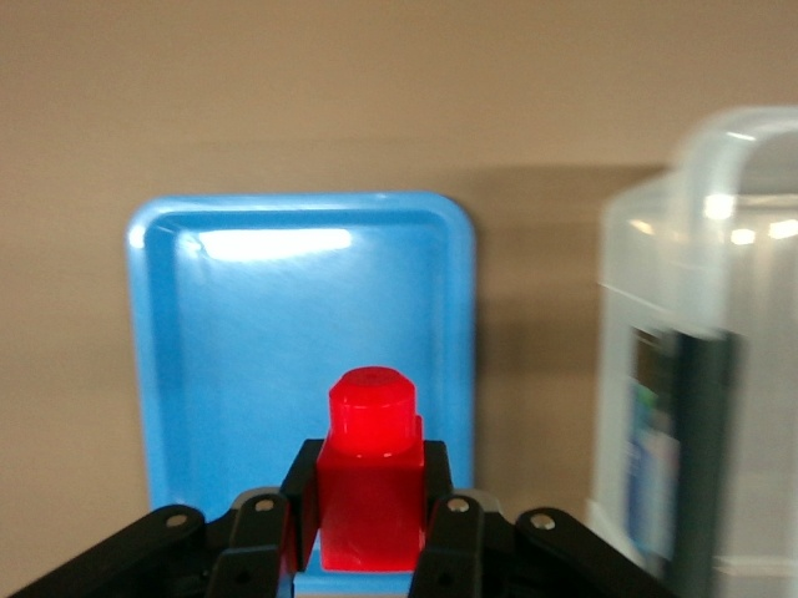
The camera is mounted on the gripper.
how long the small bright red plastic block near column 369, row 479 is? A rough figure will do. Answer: 61 mm
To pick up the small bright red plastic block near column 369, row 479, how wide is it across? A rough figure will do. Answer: 31 mm
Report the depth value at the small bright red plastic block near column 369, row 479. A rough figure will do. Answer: 138 mm
